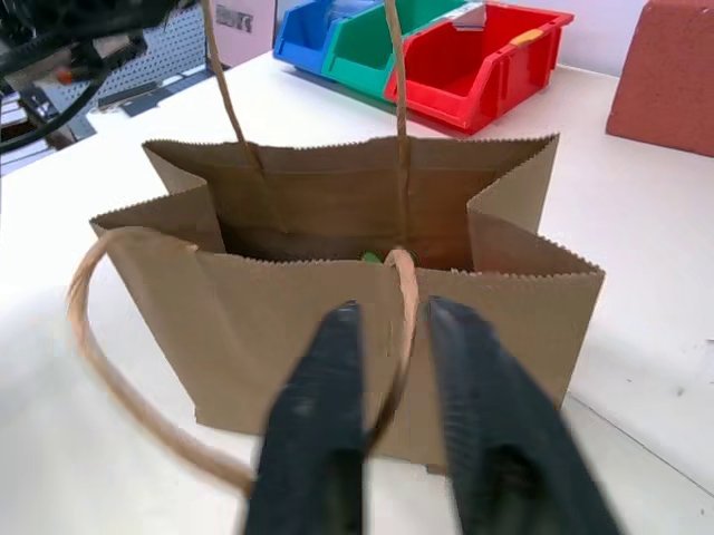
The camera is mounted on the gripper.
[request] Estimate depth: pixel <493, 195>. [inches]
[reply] 6.9 inches
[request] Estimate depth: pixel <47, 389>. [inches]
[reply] 12.1 inches
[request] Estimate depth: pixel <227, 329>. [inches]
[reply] 8.0 inches
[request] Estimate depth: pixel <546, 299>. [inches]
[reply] 5.7 inches
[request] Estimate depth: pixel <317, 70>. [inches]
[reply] 23.1 inches
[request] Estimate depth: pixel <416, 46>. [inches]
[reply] 19.4 inches
